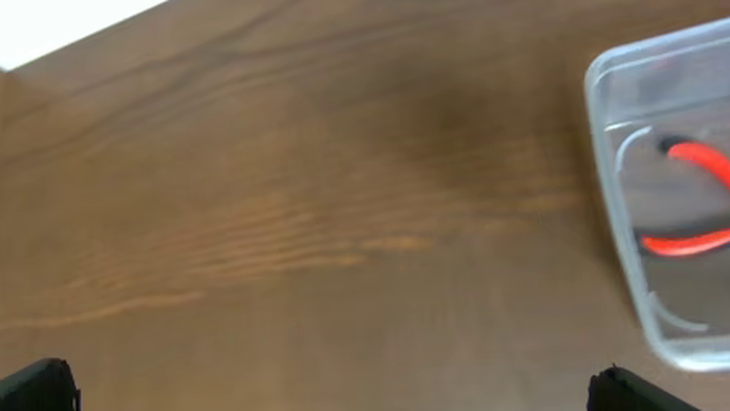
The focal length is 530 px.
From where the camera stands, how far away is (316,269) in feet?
1.49

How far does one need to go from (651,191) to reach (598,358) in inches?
4.88

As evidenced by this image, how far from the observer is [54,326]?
53.2 centimetres

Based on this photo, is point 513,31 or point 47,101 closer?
point 513,31

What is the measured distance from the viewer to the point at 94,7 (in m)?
0.59

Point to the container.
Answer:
(609,157)

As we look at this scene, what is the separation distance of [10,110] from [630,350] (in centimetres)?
72.9

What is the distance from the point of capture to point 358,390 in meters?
0.42

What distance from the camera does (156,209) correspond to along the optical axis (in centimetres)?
52.7

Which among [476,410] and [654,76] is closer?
[654,76]

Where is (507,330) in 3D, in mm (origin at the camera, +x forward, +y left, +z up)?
(393, -104, -92)

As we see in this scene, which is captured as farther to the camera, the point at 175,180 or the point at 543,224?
the point at 175,180

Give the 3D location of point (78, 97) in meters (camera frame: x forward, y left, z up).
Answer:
(0.609, 0.344, 0.129)

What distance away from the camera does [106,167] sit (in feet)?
1.85

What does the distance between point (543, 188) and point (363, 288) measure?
162 millimetres

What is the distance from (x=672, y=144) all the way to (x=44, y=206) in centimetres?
62.2

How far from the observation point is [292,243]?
0.47m

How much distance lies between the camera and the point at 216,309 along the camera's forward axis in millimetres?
475
